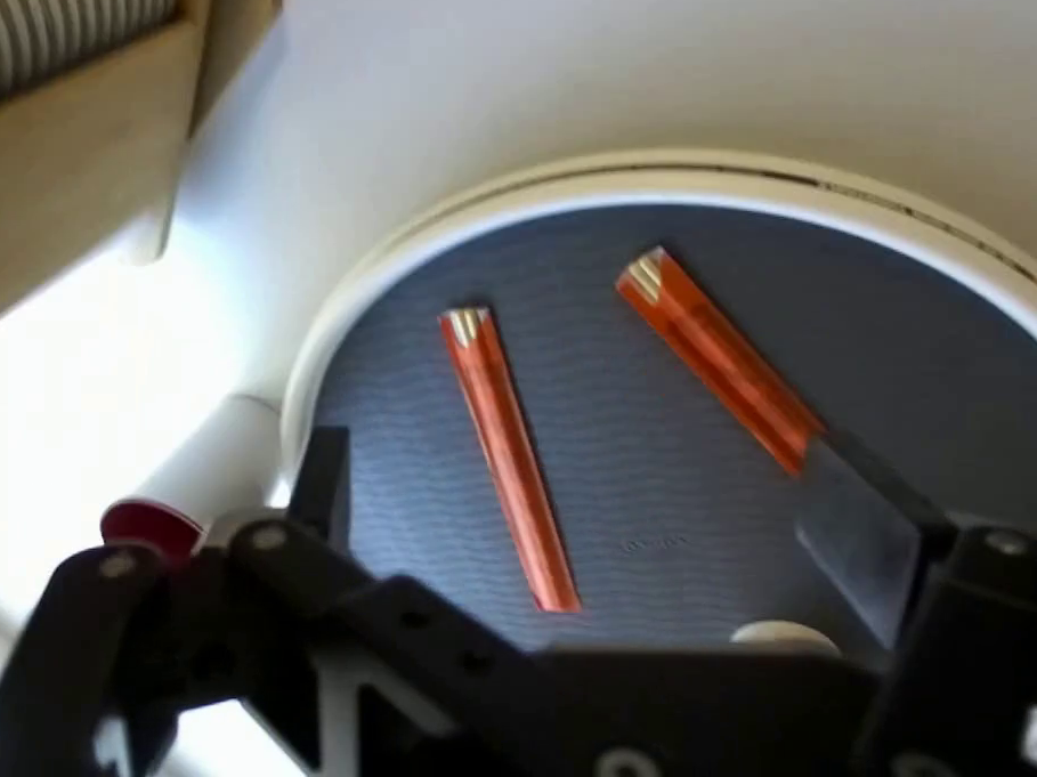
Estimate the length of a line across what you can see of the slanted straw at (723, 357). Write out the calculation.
True span ≈ 2.7 cm
Endpoints: (701, 379), (745, 338)
Apparent span = √((745 − 701)² + (379 − 338)²) = 60 px
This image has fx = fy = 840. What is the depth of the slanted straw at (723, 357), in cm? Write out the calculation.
Distance = focal length × true span ÷ apparent span = 840 × 2.7 ÷ 60 = 37.8 cm
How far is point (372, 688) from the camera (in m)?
0.09
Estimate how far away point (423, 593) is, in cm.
9.6
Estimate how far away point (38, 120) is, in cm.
27.6
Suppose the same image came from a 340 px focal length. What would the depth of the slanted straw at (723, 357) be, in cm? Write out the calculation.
Distance = focal length × true span ÷ apparent span = 340 × 2.7 ÷ 60 = 15.3 cm
